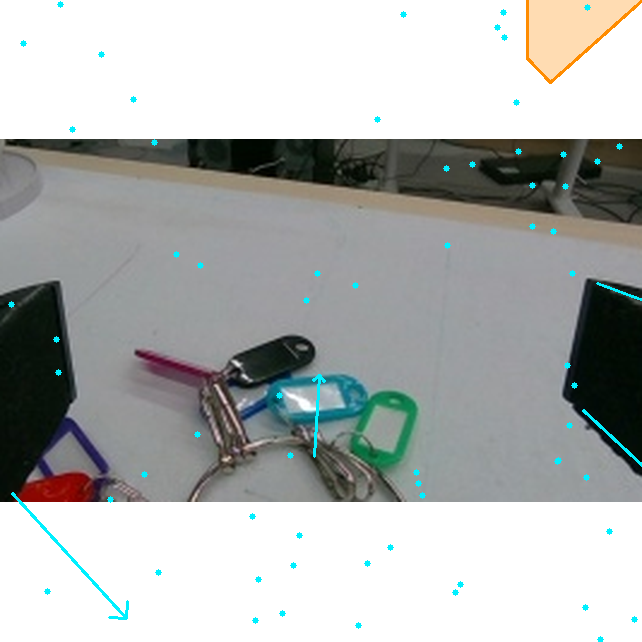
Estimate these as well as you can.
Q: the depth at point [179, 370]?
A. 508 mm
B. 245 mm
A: B.
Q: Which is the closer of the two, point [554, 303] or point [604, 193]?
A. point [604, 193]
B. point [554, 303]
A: B.
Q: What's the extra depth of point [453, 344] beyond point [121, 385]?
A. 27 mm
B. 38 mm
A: B.
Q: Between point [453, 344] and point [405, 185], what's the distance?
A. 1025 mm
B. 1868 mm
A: B.
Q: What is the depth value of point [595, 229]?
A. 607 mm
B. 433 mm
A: B.
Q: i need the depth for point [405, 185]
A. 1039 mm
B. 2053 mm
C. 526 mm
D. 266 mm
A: B.
